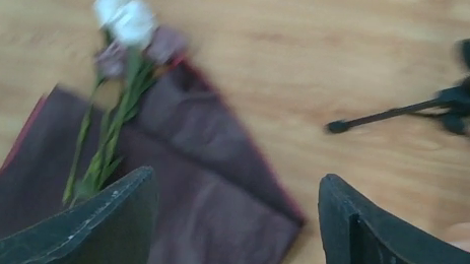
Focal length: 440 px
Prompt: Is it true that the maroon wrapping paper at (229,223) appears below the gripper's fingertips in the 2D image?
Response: yes

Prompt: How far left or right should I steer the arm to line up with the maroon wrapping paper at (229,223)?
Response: left by 0.6in

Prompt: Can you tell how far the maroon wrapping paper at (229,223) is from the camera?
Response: 14.7in

